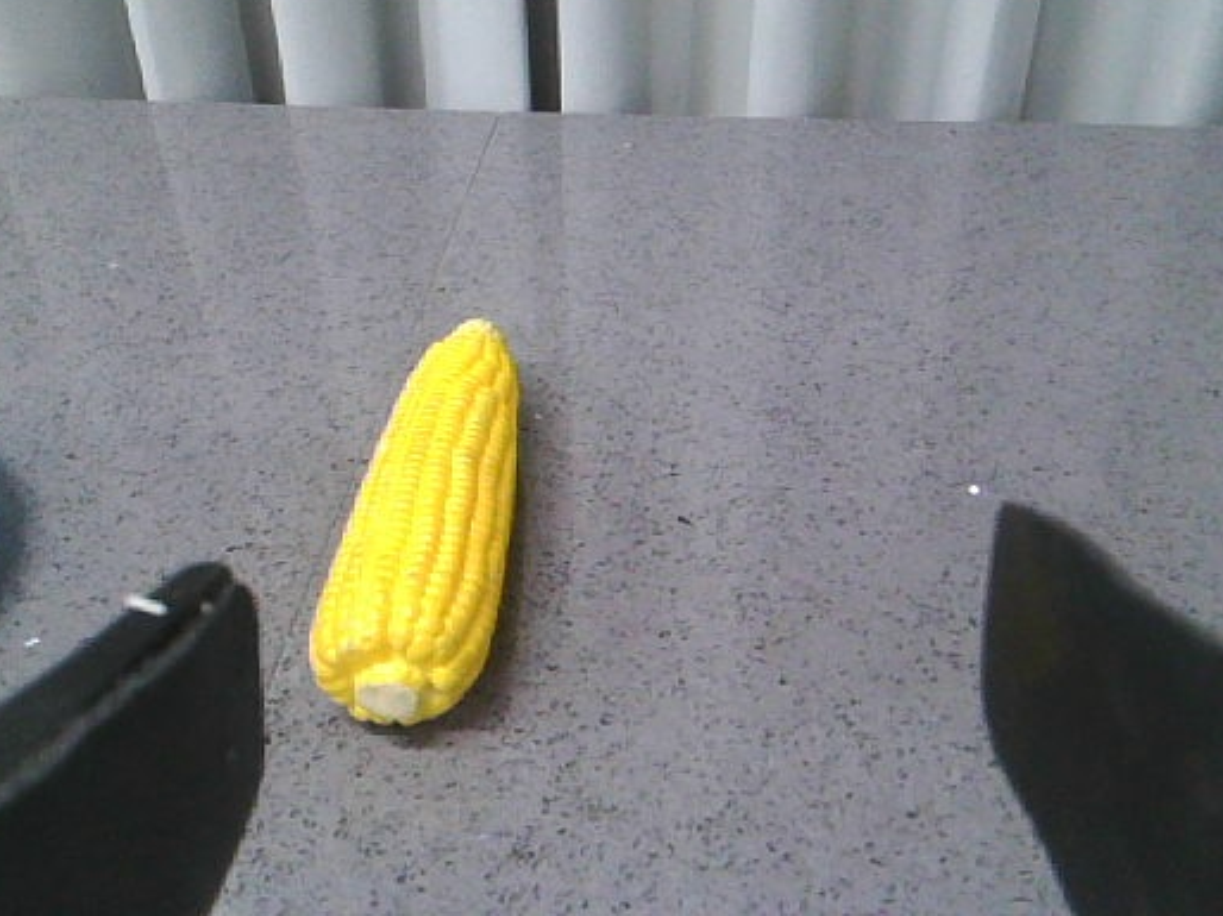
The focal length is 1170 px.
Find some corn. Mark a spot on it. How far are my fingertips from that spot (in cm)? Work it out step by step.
Where the fingertips would meet: pixel (636, 639), depth ≈ 11.7 cm
Corn: pixel (410, 595), depth ≈ 32.5 cm
Forward = object depth - fingertip depth = 32.5 - 11.7 = 20.8 cm
Right of the fingertips ≈ -5.7 cm
Down from the fingertips ≈ 4.5 cm
Distance = √(forward² + right² + down²) = √(20.8² + (-5.7)² + 4.5²) = 22.0 cm
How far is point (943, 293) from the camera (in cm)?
54.1
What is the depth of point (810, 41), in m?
0.69
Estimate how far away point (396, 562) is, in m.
0.34
